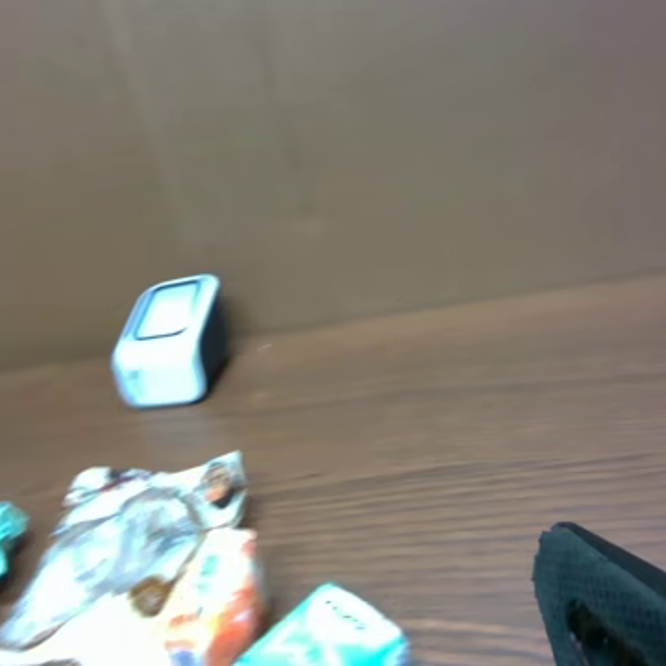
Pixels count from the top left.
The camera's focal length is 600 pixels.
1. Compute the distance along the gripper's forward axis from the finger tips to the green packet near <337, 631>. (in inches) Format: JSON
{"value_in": 4.7}
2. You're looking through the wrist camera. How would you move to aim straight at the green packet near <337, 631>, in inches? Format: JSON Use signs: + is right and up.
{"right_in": 1.5, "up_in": -6.6}
